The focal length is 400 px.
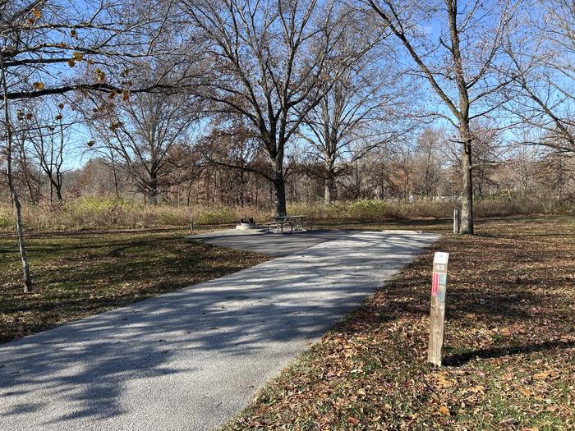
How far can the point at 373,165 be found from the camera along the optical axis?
33.6m

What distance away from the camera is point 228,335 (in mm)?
4625

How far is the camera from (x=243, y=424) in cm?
281

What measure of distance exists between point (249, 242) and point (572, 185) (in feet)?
104

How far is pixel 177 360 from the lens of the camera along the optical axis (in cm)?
391

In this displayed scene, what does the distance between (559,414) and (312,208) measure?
2259 cm

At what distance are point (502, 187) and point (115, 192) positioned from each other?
49.5 m

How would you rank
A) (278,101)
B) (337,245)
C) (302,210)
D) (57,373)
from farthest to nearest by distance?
(302,210) > (278,101) > (337,245) > (57,373)

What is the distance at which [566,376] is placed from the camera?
344 centimetres

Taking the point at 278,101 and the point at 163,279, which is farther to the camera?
the point at 278,101

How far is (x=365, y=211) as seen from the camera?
83.7 feet

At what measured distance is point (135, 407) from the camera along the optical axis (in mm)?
3014

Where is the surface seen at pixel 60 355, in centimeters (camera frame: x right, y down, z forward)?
(-230, 142, 408)

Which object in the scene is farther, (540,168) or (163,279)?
(540,168)

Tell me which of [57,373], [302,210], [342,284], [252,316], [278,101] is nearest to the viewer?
[57,373]

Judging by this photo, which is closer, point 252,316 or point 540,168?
point 252,316

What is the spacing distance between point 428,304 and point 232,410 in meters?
3.57

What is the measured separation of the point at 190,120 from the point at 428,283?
1404cm

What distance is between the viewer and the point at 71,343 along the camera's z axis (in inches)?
173

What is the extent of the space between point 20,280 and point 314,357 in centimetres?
665

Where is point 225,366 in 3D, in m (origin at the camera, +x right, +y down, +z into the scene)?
(-0.58, 1.42, 3.77)

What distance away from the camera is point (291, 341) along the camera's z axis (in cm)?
443

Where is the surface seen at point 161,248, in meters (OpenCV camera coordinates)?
(-3.55, 0.92, 11.31)
